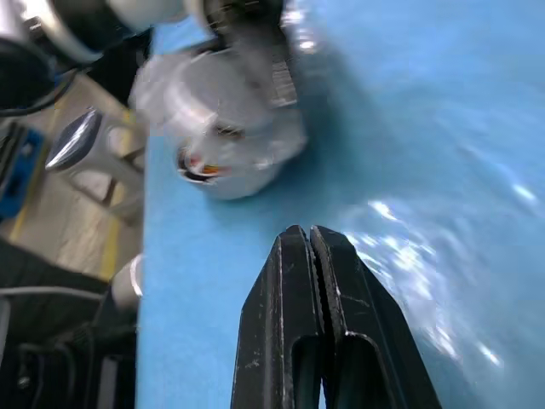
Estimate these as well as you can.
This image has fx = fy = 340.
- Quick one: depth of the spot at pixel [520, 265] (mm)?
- About 133 millimeters
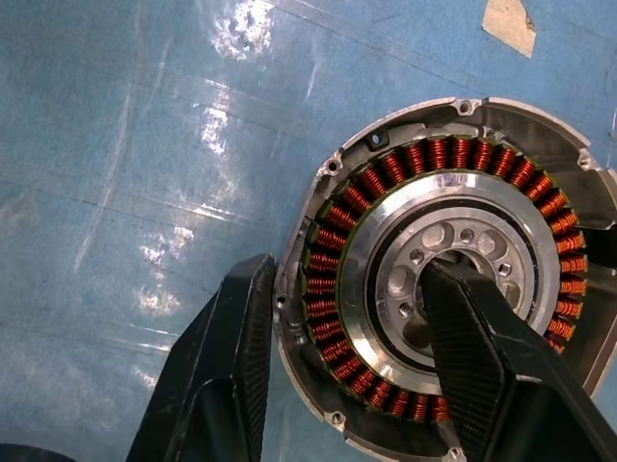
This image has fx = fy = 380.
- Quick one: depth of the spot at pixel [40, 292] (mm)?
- About 104 millimeters
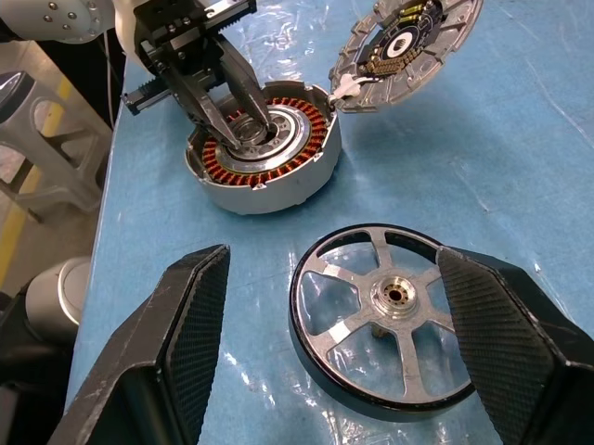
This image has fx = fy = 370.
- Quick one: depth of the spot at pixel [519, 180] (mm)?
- About 200 millimeters
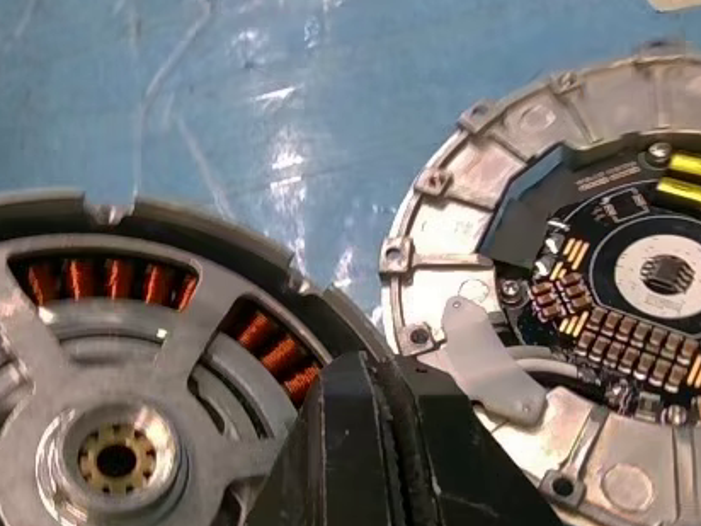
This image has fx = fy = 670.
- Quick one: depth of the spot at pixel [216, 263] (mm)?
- About 116 millimeters
